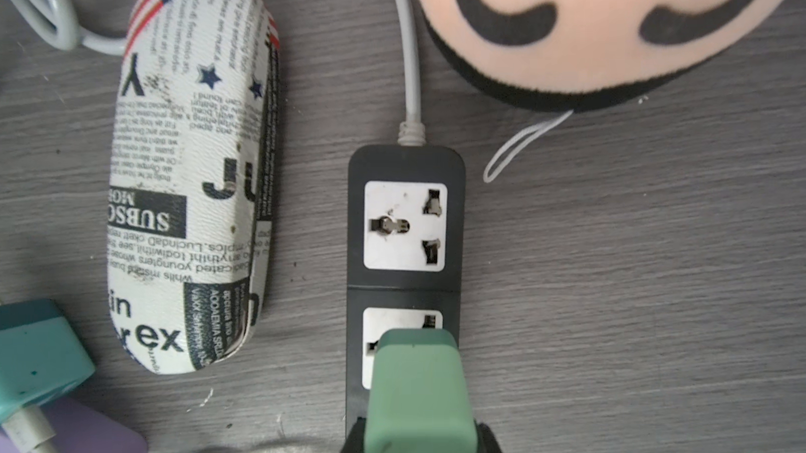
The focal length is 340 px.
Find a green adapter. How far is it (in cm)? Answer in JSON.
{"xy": [420, 440], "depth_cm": 6.9}
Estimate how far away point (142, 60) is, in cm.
13.4
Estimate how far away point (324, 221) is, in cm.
17.0
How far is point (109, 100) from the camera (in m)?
0.170
